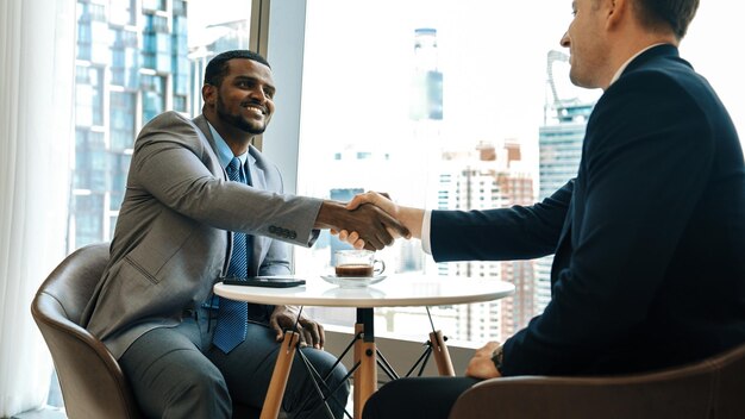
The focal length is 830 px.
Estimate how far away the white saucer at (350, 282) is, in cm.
211.1
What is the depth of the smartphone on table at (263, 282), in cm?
214.5
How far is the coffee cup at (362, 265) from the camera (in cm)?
218.0
